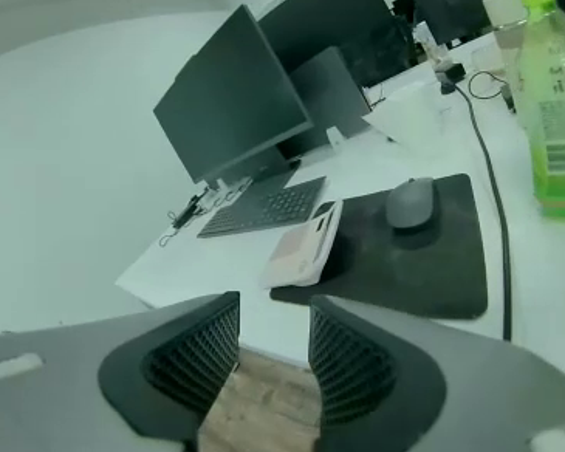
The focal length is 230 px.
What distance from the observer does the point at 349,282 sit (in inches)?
10.27

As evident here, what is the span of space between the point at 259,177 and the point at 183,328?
0.703 metres

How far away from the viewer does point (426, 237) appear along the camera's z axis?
23.8 centimetres

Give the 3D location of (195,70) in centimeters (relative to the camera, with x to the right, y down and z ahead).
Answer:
(-23.3, -40.2, 50.9)

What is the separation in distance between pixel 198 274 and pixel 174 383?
17.84 inches

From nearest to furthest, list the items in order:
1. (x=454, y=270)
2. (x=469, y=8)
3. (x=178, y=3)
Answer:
(x=454, y=270) → (x=469, y=8) → (x=178, y=3)

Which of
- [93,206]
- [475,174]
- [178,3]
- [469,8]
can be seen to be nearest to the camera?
[475,174]

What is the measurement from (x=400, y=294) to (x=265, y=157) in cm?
56.9

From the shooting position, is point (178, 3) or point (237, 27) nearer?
point (237, 27)

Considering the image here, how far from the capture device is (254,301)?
33.3cm

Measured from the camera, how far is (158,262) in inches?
28.86

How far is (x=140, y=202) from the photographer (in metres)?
1.575

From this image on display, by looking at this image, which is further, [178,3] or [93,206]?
[178,3]

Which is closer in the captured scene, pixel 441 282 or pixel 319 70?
pixel 441 282

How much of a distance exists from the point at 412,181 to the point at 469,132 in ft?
0.587

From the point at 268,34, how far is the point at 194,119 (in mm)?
355

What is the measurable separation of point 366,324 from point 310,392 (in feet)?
3.208

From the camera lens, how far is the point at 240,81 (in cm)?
47.3

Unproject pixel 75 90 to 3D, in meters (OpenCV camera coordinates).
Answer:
(-1.619, -0.972, 1.251)

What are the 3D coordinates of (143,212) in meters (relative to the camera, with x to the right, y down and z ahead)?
(-1.028, -0.072, 1.586)

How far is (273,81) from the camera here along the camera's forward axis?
1.436 ft

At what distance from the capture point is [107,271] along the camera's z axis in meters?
1.391

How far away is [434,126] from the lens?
1.148 feet
